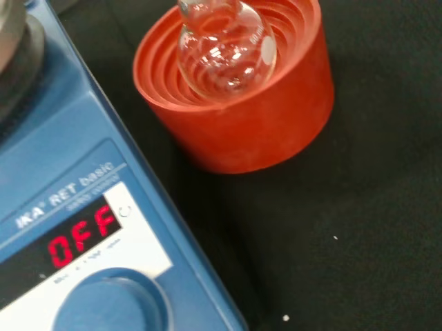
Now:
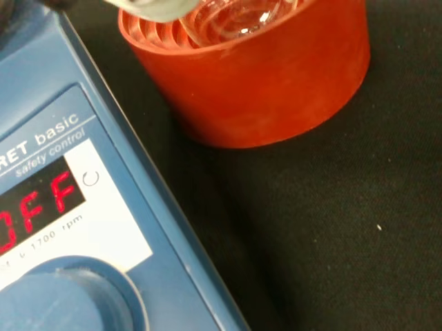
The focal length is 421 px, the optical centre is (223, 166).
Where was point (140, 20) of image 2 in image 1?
[151, 75]
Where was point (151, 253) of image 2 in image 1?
[171, 265]
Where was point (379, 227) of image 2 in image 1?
[335, 238]
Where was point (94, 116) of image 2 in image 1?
[124, 163]
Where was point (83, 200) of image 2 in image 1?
[121, 227]
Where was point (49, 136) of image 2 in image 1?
[91, 179]
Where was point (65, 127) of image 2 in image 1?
[103, 173]
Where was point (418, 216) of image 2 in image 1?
[363, 229]
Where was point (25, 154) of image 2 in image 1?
[73, 193]
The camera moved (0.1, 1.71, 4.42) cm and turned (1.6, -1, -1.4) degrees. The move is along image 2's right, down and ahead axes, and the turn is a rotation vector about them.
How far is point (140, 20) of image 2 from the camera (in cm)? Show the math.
Match in image 1: (151, 75)
Lens distortion: small
Without the rotation = (151, 75) rotated by (-1.6, 1, 1.4) degrees = (161, 86)
Parallax in y = 86 - 20 = 66 px
Pixels from centre = 86 - 166 = -80 px
Depth = (focal length × move down - pixels from centre × move ahead) / parallax = (421 × 1.71 - (-80) × 4.42) / 66 = (719.91 - (-353.6)) / 66 = 1073.51 / 66 = 16.3 cm
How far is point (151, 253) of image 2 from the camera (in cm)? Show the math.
Match in image 1: (171, 265)
Lens distortion: small
Without the rotation = (171, 265) rotated by (-1.6, 1, 1.4) degrees = (176, 276)
Parallax in x = 176 - 151 = 25 px
Pixels from centre = 176 - 223 = -47 px
Depth = (focal length × move right - pixels from centre × move ahead) / parallax = (421 × 0.1 - (-47) × 4.42) / 25 = (42.1 - (-207.74)) / 25 = 249.84 / 25 = 10.0 cm
